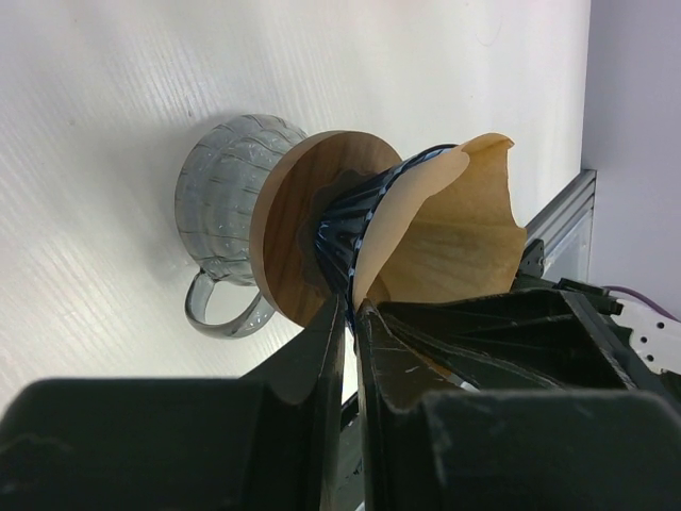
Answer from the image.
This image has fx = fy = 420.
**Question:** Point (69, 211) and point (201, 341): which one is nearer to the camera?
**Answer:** point (69, 211)

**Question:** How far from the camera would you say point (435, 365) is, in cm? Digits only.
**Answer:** 16.2

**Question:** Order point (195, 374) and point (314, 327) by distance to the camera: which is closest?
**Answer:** point (314, 327)

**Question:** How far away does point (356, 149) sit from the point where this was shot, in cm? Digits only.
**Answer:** 19.4

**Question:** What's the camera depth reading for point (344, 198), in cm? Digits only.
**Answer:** 18.4

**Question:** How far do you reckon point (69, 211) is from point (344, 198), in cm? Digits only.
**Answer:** 14.5

